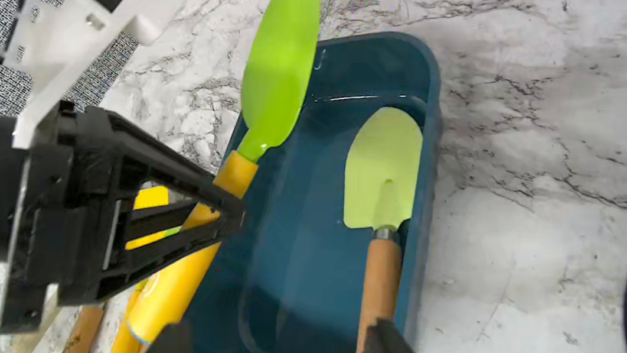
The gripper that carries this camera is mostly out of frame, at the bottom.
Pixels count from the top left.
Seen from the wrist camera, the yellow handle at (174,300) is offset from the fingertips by 5.3 centimetres to the left.
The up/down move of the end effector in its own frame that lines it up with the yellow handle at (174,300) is 8.0 centimetres down.
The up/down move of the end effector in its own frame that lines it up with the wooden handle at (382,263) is 11.0 centimetres down.
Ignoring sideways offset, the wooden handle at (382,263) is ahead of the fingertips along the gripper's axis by 13.6 centimetres.
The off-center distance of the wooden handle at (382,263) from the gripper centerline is 7.0 centimetres to the right.
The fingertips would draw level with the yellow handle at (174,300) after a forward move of 8.1 centimetres.
